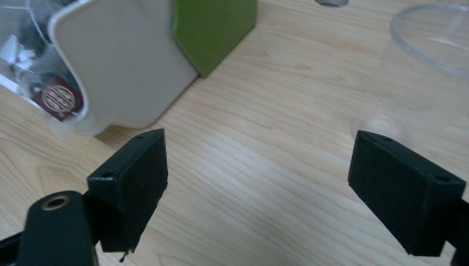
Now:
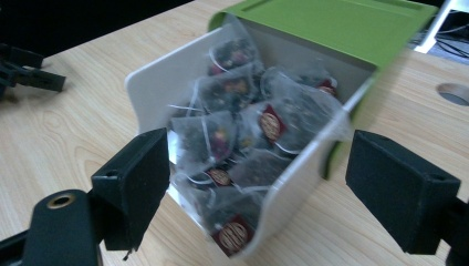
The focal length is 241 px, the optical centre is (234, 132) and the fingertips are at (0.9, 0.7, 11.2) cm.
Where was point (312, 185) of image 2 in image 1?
[178, 72]
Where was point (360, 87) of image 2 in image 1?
out of view
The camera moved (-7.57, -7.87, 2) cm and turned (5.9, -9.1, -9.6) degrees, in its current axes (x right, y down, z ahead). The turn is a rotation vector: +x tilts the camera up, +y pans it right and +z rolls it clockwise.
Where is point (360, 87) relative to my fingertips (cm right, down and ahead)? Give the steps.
In image 1: out of view, so can't triangulate
Depth by eye: about 16.4 cm
Right of the camera = (x - centre x) * depth / focal length = (360 - 234) * 16.4 / 241 = 8.6 cm
Down from the camera = (y - centre y) * depth / focal length = (87 - 132) * 16.4 / 241 = -3.1 cm
Offset = (right, down, depth) - fingertips = (8.6, -3.1, 16.4) - (0.9, 0.7, 11.2) = (7.7, -3.8, 5.2) cm
Between the fingers? no
